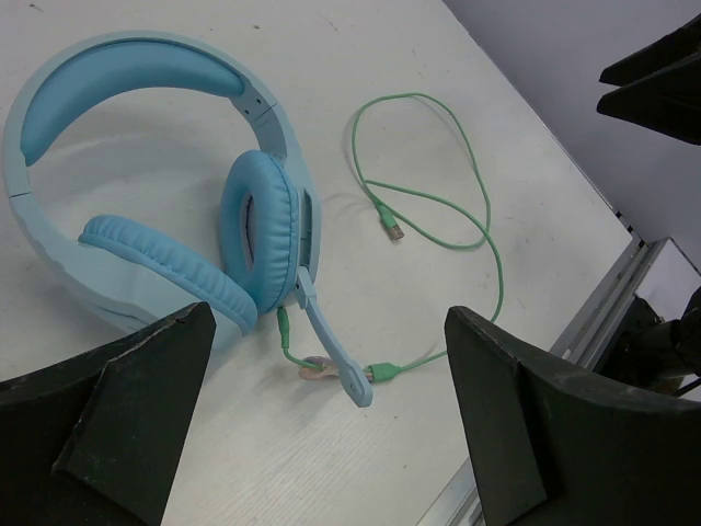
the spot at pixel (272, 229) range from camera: 279mm.
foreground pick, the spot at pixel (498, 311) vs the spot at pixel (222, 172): The spot at pixel (222, 172).
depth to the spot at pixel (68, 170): 318mm.
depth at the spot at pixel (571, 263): 556mm.
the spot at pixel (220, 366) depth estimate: 310mm.
